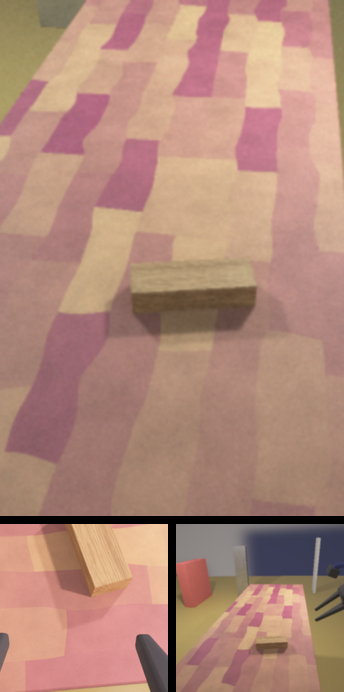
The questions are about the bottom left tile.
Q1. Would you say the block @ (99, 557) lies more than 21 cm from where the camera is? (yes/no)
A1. Yes

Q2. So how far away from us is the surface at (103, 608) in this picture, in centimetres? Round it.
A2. About 34 cm

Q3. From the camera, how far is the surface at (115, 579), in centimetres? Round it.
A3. About 32 cm

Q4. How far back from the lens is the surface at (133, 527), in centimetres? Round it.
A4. About 38 cm

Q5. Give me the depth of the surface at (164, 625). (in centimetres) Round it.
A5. About 34 cm

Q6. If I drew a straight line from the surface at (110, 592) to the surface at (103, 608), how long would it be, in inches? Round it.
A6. About 1 in

